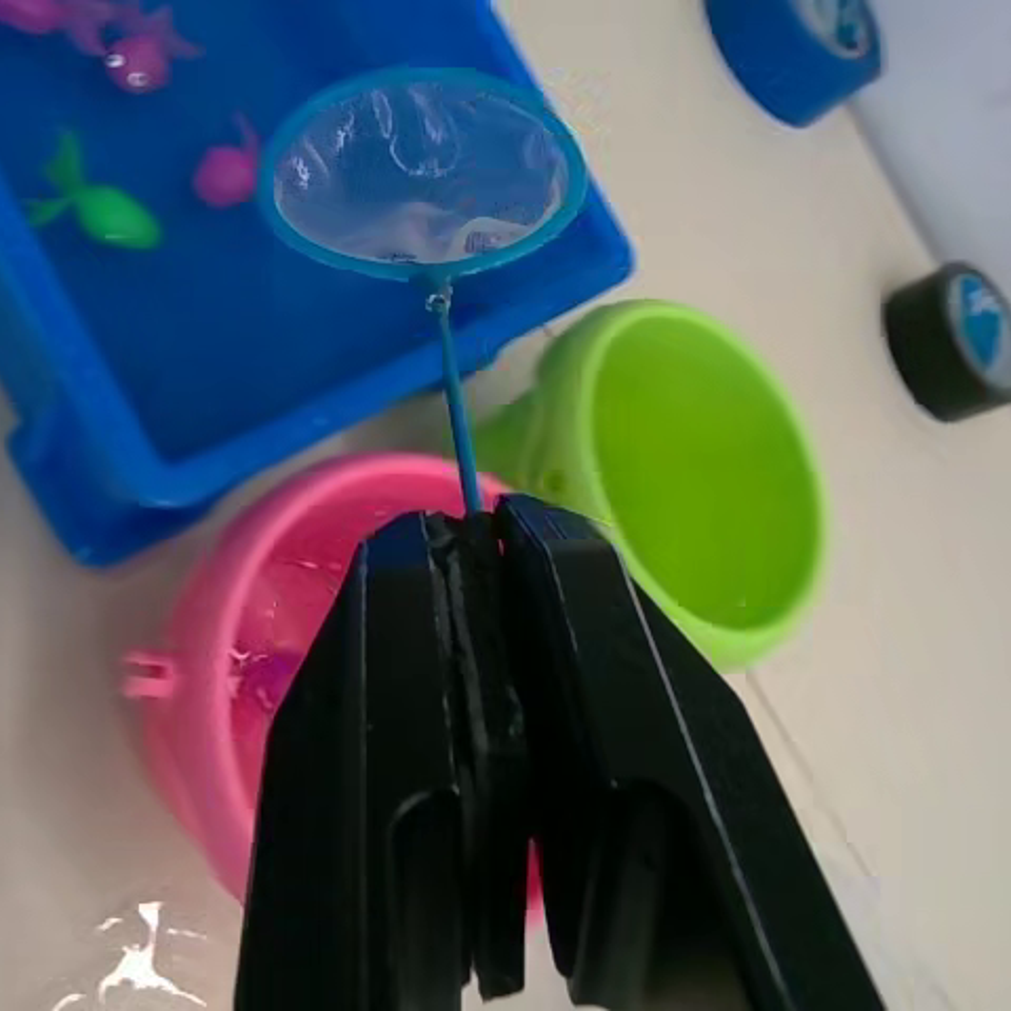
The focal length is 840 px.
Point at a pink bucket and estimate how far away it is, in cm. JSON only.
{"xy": [213, 647], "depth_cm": 17.6}
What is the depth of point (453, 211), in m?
0.193
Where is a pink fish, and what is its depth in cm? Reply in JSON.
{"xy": [140, 62], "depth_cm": 26.3}
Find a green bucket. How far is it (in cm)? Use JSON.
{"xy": [710, 496], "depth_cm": 30.3}
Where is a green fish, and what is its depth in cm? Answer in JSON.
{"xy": [110, 215], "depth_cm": 24.3}
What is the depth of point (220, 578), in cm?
18.4
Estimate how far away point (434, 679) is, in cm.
6.3
